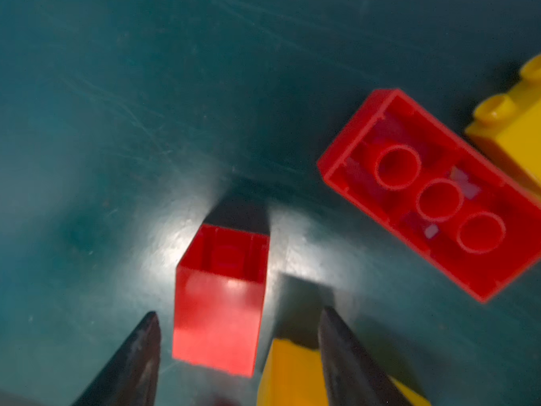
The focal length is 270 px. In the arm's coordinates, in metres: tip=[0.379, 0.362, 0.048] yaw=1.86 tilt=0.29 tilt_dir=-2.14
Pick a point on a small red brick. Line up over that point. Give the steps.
Small red brick: pixel (220, 311)
Spot straight below the gripper: (231, 324)
Offset right in the image ≈ -0.004 m
Offset up in the image ≈ 0.005 m
Image right, in the arm's axes = (cos(yaw), sin(yaw)) = (cos(1.86), sin(1.86)) = (-0.285, 0.958)
Image up, in the arm's axes = (-sin(yaw), cos(yaw)) = (-0.958, -0.285)
Move = offset right · image right + offset up · image up = -0.004 · (-0.285, 0.958) + 0.005 · (-0.958, -0.285) = (-0.004, -0.005) m
Goal = tip + move = (0.379, 0.362) + (-0.004, -0.005) = (0.375, 0.357) m
Distance to move = √((-0.004)² + (-0.005)²) = 0.006 m
Lined up before moving (within 0.02 m)? 0.006 < 0.02, so yes
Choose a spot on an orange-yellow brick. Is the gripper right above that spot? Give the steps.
Orange-yellow brick: pixel (288, 382)
Spot straight below the gripper: (231, 324)
Offset right in the image ≈ 0.021 m
Offset up in the image ≈ -0.030 m
Image right, in the arm's axes = (cos(yaw), sin(yaw)) = (cos(1.86), sin(1.86)) = (-0.285, 0.958)
Image up, in the arm's axes = (-sin(yaw), cos(yaw)) = (-0.958, -0.285)
Move = offset right · image right + offset up · image up = 0.021 · (-0.285, 0.958) + (-0.030) · (-0.958, -0.285) = (0.023, 0.029) m
Goal = tip + move = (0.379, 0.362) + (0.023, 0.029) = (0.402, 0.391) m
Distance to move = √(0.023² + 0.029²) = 0.037 m
Lined up (within 0.02 m)? 0.037 ≥ 0.02, so no
